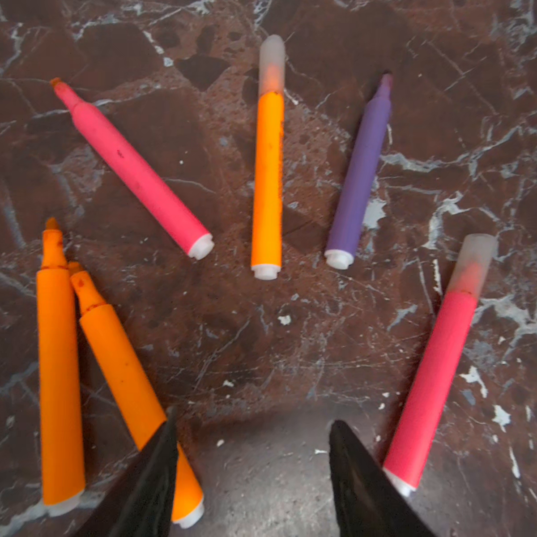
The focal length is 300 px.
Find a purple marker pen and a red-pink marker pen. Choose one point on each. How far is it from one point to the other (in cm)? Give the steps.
Purple marker pen: at (346, 228), depth ≈ 16.0 cm
Red-pink marker pen: at (432, 381), depth ≈ 15.1 cm
Gap across the image ≈ 8.3 cm
Depth gap = 16.0 − 15.1 = 0.9 cm
Distance = √(gap across the image² + depth gap²) = √(8.3² + 0.9²) = 8.3 cm
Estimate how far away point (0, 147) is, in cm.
16.3
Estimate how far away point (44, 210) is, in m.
0.159
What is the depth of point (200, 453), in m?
0.145
